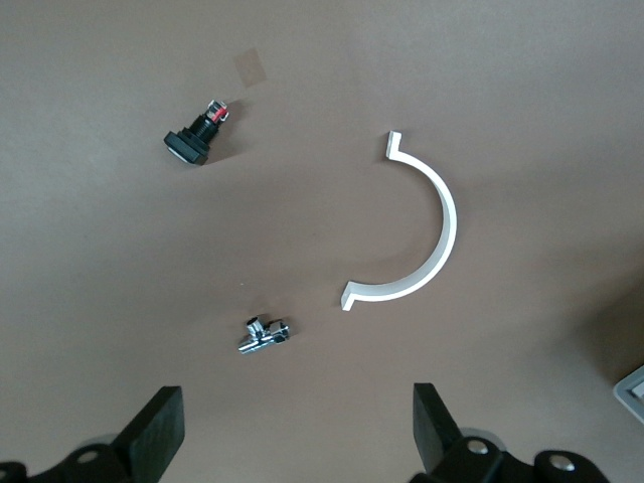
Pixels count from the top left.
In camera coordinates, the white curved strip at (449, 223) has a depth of 397 mm.
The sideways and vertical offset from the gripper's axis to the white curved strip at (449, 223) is 136 mm right and 64 mm up.
